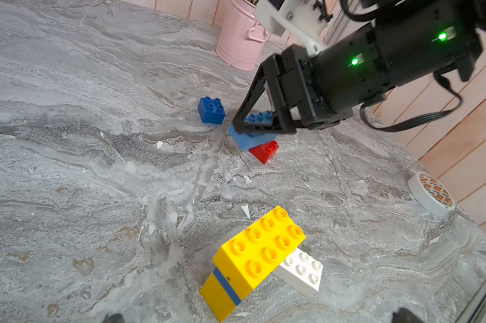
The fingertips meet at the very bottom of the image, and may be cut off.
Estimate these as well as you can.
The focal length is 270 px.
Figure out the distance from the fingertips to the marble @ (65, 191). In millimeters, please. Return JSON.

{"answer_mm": 232}

